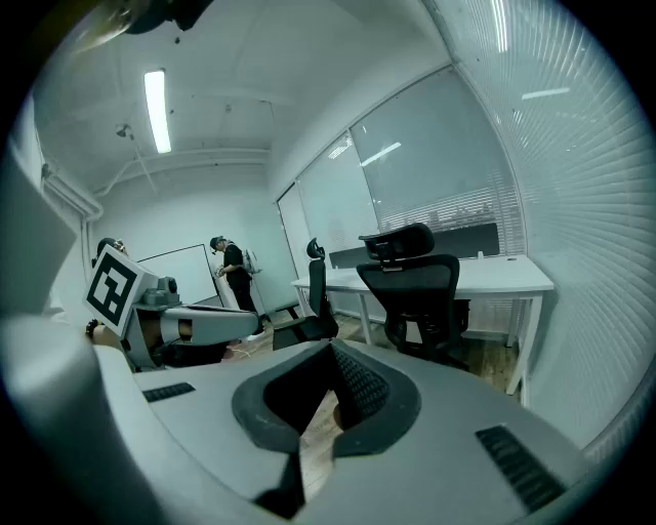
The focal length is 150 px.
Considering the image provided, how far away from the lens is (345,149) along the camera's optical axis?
1.596m

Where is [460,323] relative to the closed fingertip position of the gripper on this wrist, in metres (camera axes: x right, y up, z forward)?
(0.846, -0.341, 0.668)

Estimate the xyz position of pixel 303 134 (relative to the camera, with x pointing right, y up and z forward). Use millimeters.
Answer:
(-396, 1994, 2020)

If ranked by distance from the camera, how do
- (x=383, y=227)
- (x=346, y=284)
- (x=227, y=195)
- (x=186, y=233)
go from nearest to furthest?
(x=346, y=284) < (x=383, y=227) < (x=186, y=233) < (x=227, y=195)

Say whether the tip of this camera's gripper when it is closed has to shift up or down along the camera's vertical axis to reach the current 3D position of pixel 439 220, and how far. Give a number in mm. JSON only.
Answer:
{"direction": "up", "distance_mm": 397}

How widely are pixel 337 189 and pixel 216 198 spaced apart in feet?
8.275

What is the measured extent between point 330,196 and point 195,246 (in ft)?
7.529

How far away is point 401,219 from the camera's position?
1.382 metres

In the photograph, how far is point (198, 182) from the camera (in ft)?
7.812

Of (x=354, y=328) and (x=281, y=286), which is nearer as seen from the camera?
(x=354, y=328)

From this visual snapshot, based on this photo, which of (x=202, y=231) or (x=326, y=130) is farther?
(x=202, y=231)

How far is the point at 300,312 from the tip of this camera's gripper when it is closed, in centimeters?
297.2

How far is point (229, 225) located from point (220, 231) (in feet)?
0.667

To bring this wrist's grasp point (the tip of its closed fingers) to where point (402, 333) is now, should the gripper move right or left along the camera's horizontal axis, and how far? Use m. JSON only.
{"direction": "right", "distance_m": 0.451}

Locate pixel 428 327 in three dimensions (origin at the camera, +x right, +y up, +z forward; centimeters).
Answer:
(56.8, -37.5, 75.4)

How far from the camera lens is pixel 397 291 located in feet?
2.541

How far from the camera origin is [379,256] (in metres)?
0.655

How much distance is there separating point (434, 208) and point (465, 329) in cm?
96.5

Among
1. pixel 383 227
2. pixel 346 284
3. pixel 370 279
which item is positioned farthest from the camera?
pixel 383 227

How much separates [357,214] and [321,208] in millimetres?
652

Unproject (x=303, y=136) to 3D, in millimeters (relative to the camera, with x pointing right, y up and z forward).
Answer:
(-395, 1956, 2028)

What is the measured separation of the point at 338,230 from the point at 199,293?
2416 millimetres

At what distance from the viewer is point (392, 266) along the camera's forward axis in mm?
639

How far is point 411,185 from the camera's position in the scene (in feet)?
3.978

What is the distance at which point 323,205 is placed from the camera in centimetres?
213.6

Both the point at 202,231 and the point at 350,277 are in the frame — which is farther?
the point at 202,231

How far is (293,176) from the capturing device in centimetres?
240.4
